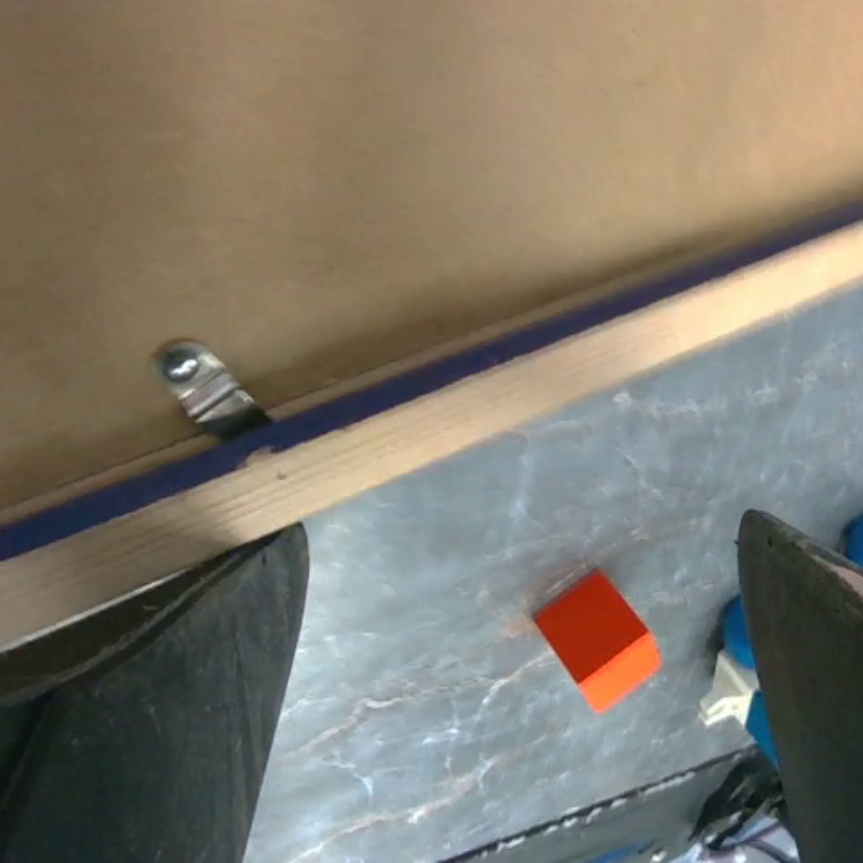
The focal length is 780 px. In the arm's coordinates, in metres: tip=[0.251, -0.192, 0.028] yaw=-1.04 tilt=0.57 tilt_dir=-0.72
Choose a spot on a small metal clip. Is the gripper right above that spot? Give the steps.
Small metal clip: at (195, 376)
Spot straight below the gripper: (460, 459)
Gap right in the image ~ -0.045 m
Gap up in the image ~ 0.040 m
Image right, in the arm's axes = (cos(yaw), sin(yaw)) = (cos(-1.04), sin(-1.04)) = (0.506, -0.862)
Image up, in the arm's axes = (-sin(yaw), cos(yaw)) = (0.862, 0.506)
Move = gap right * image right + gap up * image up = -0.045 * (0.506, -0.862) + 0.040 * (0.862, 0.506) = (0.012, 0.059) m
New position = tip + move = (0.251, -0.192) + (0.012, 0.059) = (0.263, -0.133) m
Distance to move = sqrt(0.012**2 + 0.059**2) = 0.060 m
Lined up (within 0.02 m)? 0.060 >= 0.02, so no
